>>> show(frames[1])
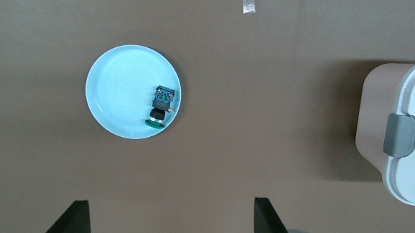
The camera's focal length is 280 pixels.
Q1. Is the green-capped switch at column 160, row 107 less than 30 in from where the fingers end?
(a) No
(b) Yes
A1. b

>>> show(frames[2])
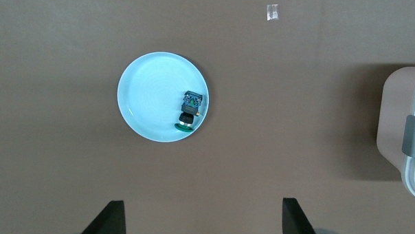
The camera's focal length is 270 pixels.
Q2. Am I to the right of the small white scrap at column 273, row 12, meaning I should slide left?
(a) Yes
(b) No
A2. b

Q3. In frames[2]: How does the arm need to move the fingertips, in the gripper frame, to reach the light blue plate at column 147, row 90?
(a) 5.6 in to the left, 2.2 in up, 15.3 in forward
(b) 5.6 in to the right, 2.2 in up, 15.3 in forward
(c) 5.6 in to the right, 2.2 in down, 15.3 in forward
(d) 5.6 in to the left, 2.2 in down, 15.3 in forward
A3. a

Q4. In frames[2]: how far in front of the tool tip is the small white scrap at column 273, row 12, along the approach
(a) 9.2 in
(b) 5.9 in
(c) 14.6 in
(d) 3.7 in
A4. c

